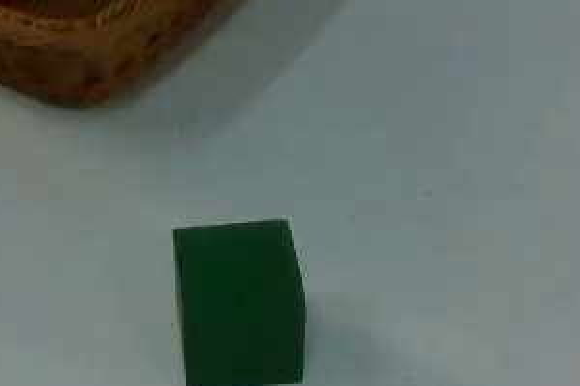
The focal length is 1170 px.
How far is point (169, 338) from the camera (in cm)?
50.9
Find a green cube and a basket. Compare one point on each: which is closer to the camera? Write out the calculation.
Green cube: at (241, 281), depth ≈ 46.2 cm
Basket: at (70, 45), depth ≈ 54.9 cm
Comparison: 46.2 < 54.9
Answer: green cube
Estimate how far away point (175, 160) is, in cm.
58.4
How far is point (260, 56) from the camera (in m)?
0.636
